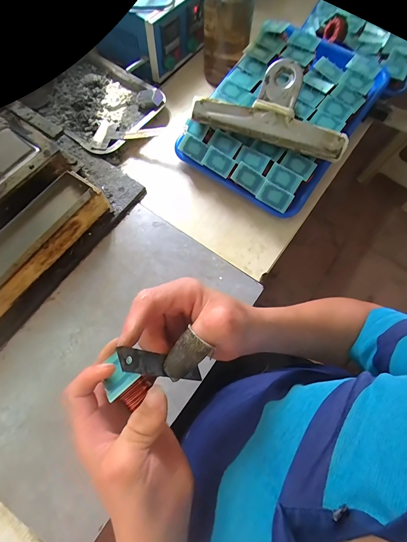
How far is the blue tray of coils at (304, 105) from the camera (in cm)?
45.6
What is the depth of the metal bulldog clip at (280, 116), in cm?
40.2
